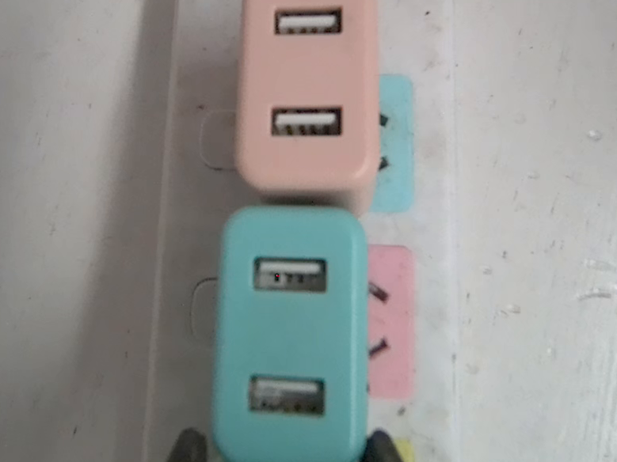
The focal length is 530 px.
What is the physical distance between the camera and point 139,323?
0.171 metres

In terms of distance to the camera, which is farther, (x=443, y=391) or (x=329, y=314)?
(x=443, y=391)

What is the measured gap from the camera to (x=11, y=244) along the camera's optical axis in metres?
0.174

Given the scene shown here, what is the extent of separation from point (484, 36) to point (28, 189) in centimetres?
15.7

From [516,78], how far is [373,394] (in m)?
0.100

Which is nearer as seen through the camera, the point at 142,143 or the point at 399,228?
the point at 399,228

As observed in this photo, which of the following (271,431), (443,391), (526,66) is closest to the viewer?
(271,431)

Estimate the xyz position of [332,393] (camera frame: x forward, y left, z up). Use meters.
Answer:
(0.085, -0.003, -0.022)

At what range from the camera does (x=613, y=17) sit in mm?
166

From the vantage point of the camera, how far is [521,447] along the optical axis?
16.3 cm

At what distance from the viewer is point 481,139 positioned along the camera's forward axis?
0.548 ft

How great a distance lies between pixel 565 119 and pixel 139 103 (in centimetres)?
13.7

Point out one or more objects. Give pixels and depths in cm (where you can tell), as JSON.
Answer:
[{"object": "teal plug", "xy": [291, 341]}, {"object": "pink plug", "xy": [307, 80], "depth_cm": 9.3}, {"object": "white power strip", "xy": [430, 17], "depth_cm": 13.9}]

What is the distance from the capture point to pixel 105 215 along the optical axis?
0.172m

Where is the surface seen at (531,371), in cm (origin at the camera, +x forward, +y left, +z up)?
(16.4, -6.3, -3.6)

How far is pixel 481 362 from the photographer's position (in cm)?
16.5

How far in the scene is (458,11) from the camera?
16.9 cm

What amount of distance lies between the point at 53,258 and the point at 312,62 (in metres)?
0.121
